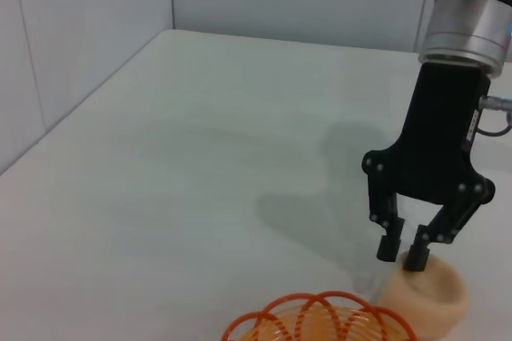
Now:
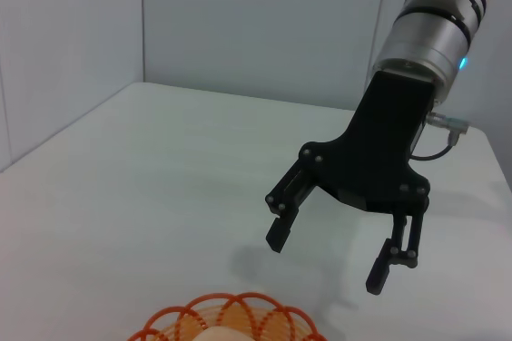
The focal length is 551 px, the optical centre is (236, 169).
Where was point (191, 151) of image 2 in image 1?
[234, 109]
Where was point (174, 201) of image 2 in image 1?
[224, 170]
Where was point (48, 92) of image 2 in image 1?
[77, 51]
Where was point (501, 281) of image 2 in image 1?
out of view
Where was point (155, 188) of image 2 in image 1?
[202, 155]
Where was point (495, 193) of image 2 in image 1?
out of view
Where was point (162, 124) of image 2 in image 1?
[200, 78]
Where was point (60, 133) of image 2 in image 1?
[92, 94]
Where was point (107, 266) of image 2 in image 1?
[162, 251]
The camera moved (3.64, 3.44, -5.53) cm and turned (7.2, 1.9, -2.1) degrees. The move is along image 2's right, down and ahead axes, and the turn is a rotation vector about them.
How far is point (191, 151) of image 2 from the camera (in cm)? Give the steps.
In image 1: (234, 109)
Lens distortion: small
Without the rotation = (234, 109) rotated by (-7.2, -1.9, 2.1) degrees = (217, 178)
Parallax in y = 178 - 151 = 27 px
Pixels from centre = 178 - 169 = 9 px
Depth = (focal length * move down - pixels from centre * move ahead) / parallax = (551 * 3.44 - 9 * (-5.53)) / 27 = (1895.44 - (-49.77)) / 27 = 1945.21 / 27 = 72.0 cm
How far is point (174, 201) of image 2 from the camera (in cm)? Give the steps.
In image 1: (224, 170)
Lens distortion: small
Without the rotation = (224, 170) rotated by (-7.2, -1.9, 2.1) degrees = (204, 239)
Parallax in y = 239 - 201 = 38 px
Pixels from centre = 239 - 169 = 70 px
Depth = (focal length * move down - pixels from centre * move ahead) / parallax = (551 * 3.44 - 70 * (-5.53)) / 38 = (1895.44 - (-387.1)) / 38 = 2282.54 / 38 = 60.1 cm
